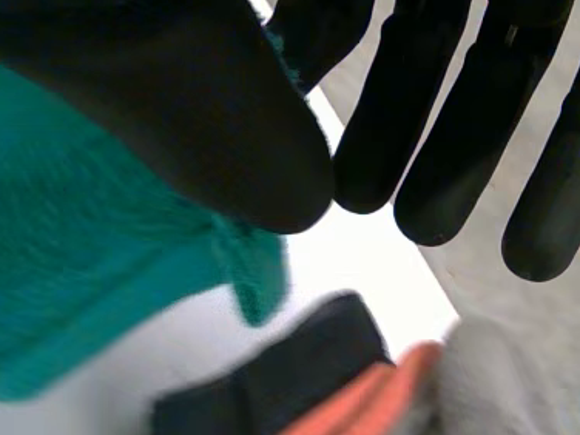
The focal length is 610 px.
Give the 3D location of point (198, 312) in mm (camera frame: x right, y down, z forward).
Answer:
(-57, 60, 388)

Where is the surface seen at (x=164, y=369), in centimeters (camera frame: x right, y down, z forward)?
(-7.1, 8.7, 34.9)

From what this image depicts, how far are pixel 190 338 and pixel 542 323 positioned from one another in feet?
1.396

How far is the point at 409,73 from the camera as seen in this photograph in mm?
135

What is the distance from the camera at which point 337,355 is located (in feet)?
1.167

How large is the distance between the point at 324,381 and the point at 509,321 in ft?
1.248

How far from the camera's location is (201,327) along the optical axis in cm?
38.5

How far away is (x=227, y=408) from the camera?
0.277m

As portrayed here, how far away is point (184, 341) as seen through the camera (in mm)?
369

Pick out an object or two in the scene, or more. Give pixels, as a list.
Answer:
- towel (3,250)

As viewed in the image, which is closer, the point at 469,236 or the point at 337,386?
the point at 337,386

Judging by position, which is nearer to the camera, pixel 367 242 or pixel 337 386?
pixel 337 386

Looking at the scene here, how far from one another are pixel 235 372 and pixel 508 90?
0.670 ft

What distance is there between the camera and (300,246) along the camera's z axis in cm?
50.9

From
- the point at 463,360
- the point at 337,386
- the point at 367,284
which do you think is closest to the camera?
the point at 463,360

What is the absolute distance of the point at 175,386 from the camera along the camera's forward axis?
348 millimetres

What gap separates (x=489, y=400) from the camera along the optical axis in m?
0.247

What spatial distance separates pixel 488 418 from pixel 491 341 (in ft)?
0.300
